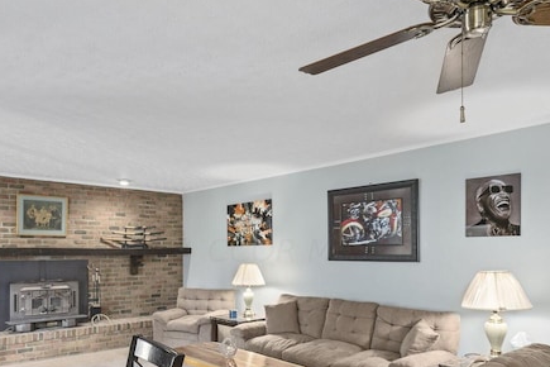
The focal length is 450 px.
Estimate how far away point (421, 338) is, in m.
3.785
